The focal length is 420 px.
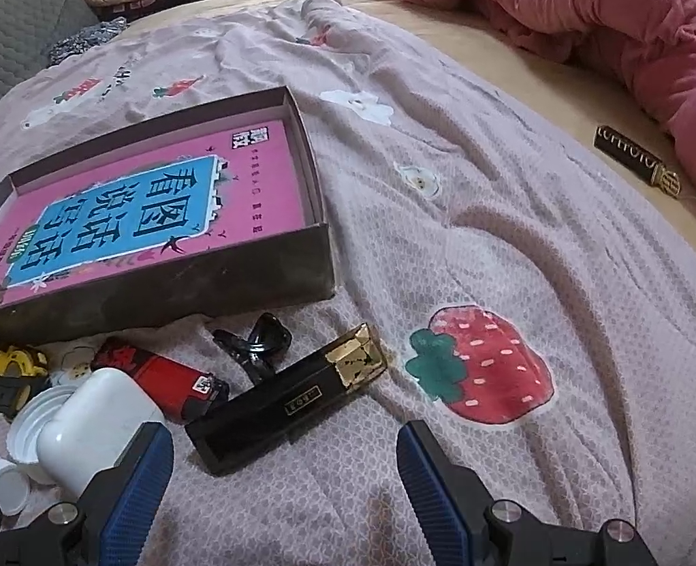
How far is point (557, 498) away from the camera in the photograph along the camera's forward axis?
13.4 centimetres

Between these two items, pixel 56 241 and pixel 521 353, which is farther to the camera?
pixel 56 241

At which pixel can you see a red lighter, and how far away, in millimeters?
[162, 374], 175 millimeters

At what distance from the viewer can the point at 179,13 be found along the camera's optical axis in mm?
1220

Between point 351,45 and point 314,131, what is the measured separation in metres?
0.26

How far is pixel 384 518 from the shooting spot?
12.7 centimetres

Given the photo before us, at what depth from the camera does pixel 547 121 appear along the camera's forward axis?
363mm

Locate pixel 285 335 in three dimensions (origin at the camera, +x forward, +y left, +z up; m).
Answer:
(0.185, 0.028, -0.023)

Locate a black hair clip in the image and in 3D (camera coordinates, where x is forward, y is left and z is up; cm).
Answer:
(258, 344), at (18.1, 4.0, -2.7)

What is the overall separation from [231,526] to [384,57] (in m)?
0.48

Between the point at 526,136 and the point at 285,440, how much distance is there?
31.0 cm

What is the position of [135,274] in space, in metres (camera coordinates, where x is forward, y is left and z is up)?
(0.173, 0.096, 0.005)

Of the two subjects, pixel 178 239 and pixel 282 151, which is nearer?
pixel 178 239

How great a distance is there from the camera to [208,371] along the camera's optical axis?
7.03 inches

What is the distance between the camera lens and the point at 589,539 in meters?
0.07

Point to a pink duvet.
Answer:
(633, 20)

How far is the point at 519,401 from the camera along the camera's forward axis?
0.510ft

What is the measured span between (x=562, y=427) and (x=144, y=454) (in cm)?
15.5

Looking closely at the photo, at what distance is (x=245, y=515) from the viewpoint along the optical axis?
128 millimetres

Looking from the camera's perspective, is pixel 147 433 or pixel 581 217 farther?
pixel 581 217
